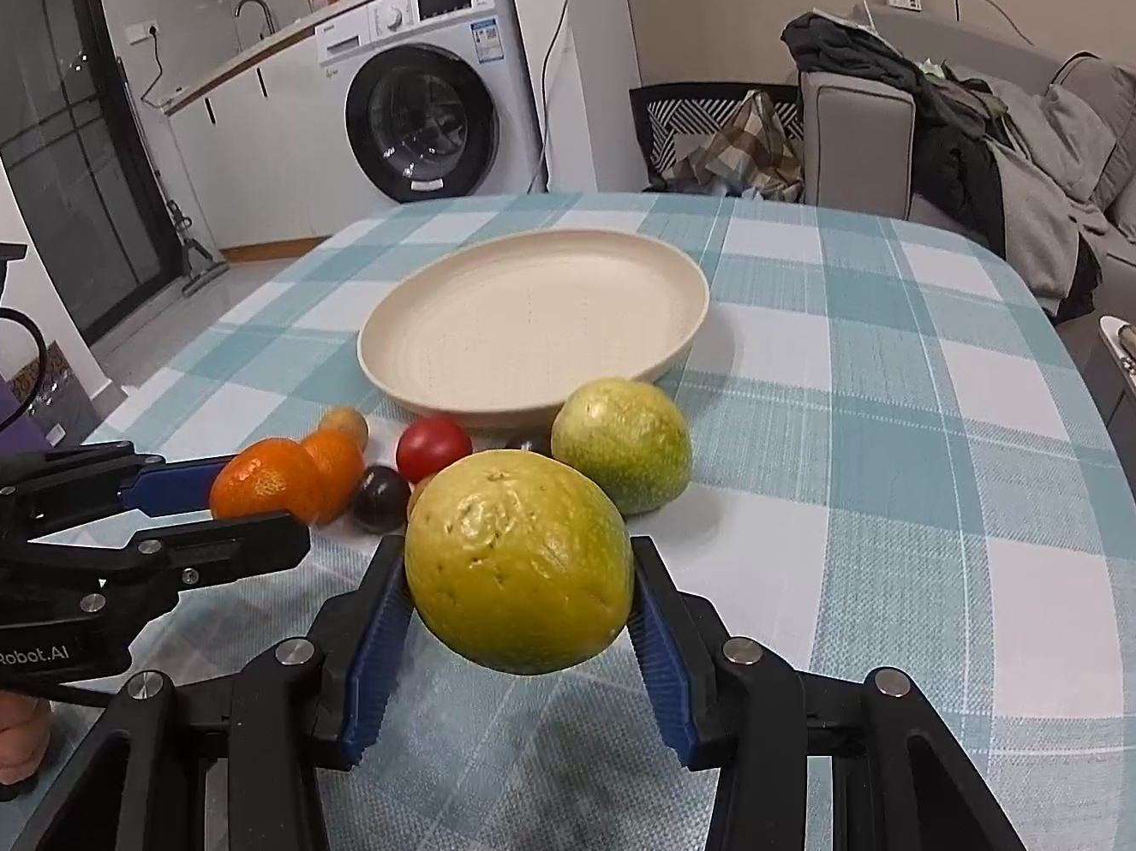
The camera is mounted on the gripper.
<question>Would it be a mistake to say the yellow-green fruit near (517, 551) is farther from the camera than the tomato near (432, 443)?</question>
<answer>yes</answer>
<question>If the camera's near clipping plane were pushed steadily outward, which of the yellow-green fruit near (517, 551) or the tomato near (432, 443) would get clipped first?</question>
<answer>the yellow-green fruit</answer>
